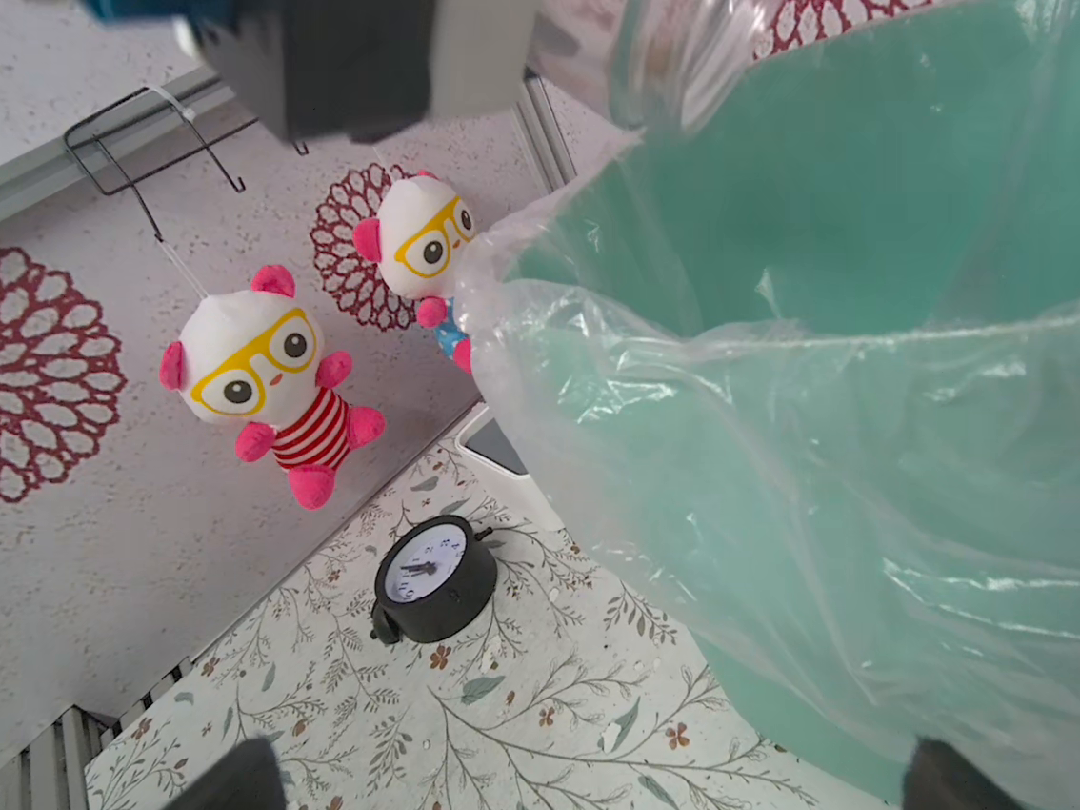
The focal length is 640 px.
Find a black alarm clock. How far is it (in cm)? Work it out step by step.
Position in the image: (433, 585)
Endpoints: (431, 518), (436, 642)
Apparent span = sqrt((436 - 431)**2 + (642 - 518)**2) = 124 px
Actual span ~ 9.4 cm
Distance from the camera = focal length * actual span / apparent span = 640 * 9.4 / 124 = 48.5 cm
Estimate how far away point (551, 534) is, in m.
0.52
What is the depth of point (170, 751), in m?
0.51
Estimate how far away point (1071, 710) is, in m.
0.15
